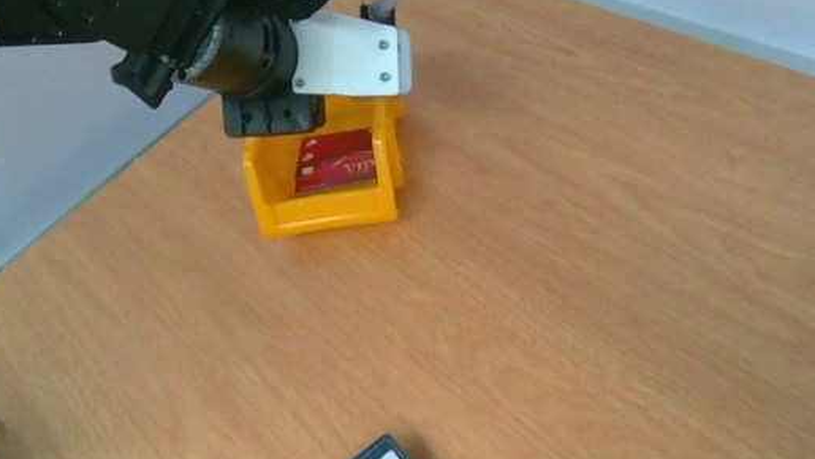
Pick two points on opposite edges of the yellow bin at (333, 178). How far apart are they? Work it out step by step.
True span ≈ 12.8 cm
Edges: (246, 174), (400, 153)
Span in the image = √((400 − 246)² + (174 − 153)²) = 155 px
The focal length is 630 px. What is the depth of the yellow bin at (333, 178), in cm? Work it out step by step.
Distance from the camera = focal length × true span ÷ span in the image = 630 × 12.8 ÷ 155 = 52.0 cm
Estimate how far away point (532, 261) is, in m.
0.482
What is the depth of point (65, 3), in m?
0.262
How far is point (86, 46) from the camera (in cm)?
66.0
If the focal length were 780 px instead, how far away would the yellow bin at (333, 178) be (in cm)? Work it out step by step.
Distance from the camera = focal length × true span ÷ span in the image = 780 × 12.8 ÷ 155 = 64.4 cm
